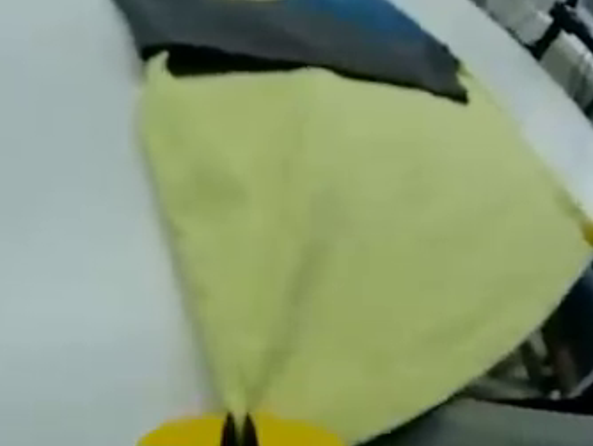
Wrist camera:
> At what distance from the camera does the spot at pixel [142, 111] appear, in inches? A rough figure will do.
Roughly 7 in.
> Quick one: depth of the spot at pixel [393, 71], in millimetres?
Roughly 296 mm.
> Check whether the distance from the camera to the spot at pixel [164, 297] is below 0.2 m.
Yes.
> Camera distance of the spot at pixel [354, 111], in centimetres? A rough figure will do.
Roughly 24 cm.
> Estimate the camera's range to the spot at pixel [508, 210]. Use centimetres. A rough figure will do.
Roughly 24 cm.
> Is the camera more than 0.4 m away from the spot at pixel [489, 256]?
No.
